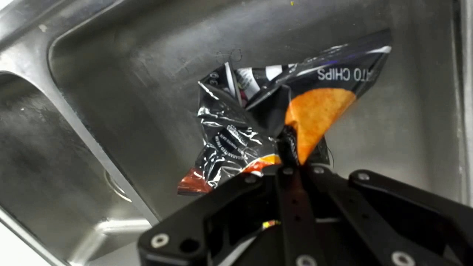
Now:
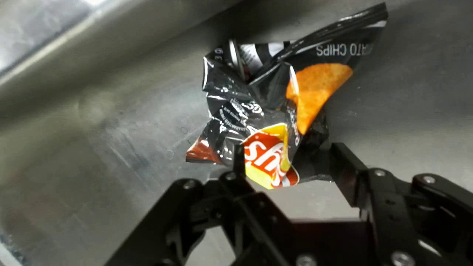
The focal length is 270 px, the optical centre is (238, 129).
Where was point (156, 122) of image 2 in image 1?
[164, 54]
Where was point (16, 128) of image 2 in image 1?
[83, 49]
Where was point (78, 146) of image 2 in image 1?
[114, 68]
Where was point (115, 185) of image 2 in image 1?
[138, 97]
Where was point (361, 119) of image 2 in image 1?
[293, 50]
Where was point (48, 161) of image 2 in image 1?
[98, 74]
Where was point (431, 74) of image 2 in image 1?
[330, 21]
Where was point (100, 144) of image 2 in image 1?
[127, 68]
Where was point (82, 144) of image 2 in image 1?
[116, 67]
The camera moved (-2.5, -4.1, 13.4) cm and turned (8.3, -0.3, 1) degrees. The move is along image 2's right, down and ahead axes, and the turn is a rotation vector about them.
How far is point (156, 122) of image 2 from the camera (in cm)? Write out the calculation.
Same point in image 1: (164, 54)
Lens distortion: small
Without the rotation = (164, 54) rotated by (-8.3, 0.3, -1) degrees = (167, 96)
Parallax in y = 96 - 122 = -26 px
Pixels from centre = 96 - 129 = -33 px
Depth = (focal length * move down - pixels from centre * move ahead) / parallax = (270 * (-4.1) - (-33) * 13.4) / (-26) = (-1107 - (-442.2)) / (-26) = -664.8 / (-26) = 25.6 cm
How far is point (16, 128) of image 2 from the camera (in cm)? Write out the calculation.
Same point in image 1: (83, 49)
Lens distortion: small
Without the rotation = (83, 49) rotated by (-8.3, 0.3, -1) degrees = (89, 93)
Parallax in x = 89 - 16 = 73 px
Pixels from centre = 89 - 238 = -149 px
Depth = (focal length * move right - pixels from centre * move ahead) / parallax = (270 * (-2.5) - (-149) * 13.4) / 73 = (-675 - (-1996.6)) / 73 = 1321.6 / 73 = 18.1 cm
